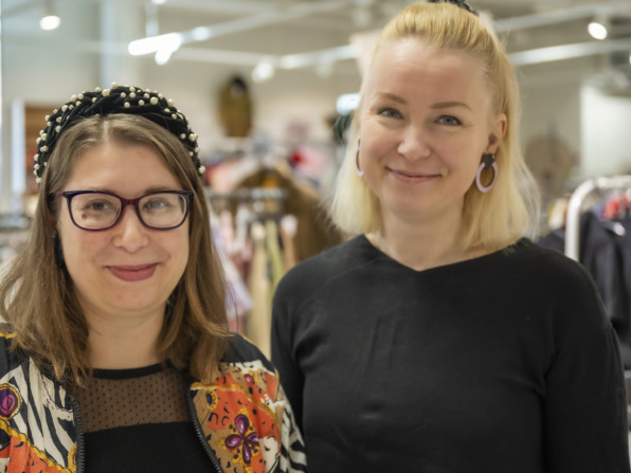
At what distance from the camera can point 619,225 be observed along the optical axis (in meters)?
3.18

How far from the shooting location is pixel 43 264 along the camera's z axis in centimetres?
146

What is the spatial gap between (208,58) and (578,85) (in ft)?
20.1

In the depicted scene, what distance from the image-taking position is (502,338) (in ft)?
5.28

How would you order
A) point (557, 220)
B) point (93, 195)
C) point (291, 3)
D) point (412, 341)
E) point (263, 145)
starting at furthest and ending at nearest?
point (291, 3), point (263, 145), point (557, 220), point (412, 341), point (93, 195)

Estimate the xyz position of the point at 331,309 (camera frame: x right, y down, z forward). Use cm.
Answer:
(4, 16, 177)

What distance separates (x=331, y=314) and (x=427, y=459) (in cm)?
37

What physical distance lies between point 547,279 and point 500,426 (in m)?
0.30

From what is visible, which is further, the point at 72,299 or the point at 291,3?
the point at 291,3

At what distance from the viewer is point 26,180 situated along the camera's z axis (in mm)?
9157

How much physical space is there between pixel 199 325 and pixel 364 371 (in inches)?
13.8

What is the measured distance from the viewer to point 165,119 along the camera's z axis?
152cm

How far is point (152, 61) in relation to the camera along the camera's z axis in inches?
441

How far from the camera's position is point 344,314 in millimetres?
1755

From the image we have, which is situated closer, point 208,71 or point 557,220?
point 557,220

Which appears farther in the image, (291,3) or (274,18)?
(291,3)

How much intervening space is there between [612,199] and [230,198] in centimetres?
205

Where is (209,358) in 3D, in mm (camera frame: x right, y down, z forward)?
(-205, 234, 1580)

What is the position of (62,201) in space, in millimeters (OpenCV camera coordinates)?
(-440, -61, 1428)

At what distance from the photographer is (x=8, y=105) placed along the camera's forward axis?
9.63 m

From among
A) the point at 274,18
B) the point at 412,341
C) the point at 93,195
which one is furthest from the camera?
the point at 274,18

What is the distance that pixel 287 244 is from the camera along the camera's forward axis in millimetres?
4686

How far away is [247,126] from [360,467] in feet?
34.6
